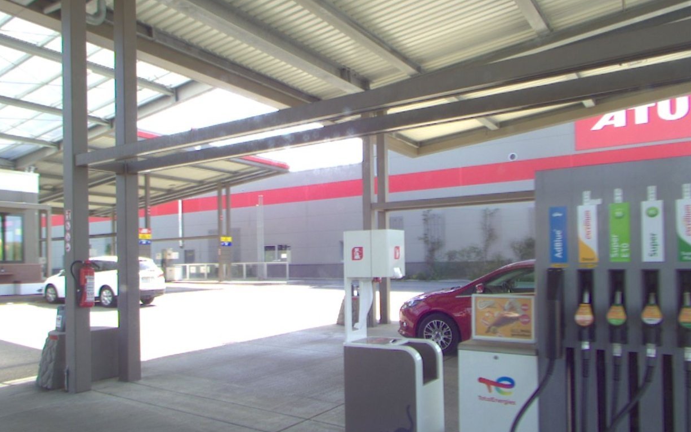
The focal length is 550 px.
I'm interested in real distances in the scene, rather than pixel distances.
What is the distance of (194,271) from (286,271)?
9150 mm

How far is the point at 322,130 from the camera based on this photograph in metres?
5.12

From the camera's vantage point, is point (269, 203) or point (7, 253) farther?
point (269, 203)

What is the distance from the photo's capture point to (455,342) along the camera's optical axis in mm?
8369

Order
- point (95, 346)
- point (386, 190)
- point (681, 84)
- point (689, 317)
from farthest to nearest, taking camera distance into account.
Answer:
point (386, 190), point (95, 346), point (681, 84), point (689, 317)

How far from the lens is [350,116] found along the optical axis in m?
4.28

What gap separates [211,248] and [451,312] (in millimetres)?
34881

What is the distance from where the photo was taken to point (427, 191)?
107 feet

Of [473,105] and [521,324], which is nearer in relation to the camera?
[521,324]

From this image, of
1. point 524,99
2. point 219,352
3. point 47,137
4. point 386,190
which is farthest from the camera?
point 47,137

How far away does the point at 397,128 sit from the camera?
185 inches

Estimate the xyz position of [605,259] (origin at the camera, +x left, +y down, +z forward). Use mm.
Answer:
(-1541, 256, 3459)

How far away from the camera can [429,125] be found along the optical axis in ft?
15.3

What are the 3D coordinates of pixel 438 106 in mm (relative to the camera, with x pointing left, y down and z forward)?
(-700, -807, 4400)

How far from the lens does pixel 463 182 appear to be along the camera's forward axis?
104 feet

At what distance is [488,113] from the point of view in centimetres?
436

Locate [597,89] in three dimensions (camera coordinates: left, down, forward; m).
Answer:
(-1.70, -0.82, 4.01)

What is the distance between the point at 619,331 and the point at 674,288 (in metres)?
0.36

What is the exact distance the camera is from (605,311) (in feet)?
11.2

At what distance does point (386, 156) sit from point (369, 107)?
8663 millimetres

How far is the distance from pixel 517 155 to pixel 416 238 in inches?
275

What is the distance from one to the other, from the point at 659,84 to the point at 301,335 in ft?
26.1

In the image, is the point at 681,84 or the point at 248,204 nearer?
the point at 681,84
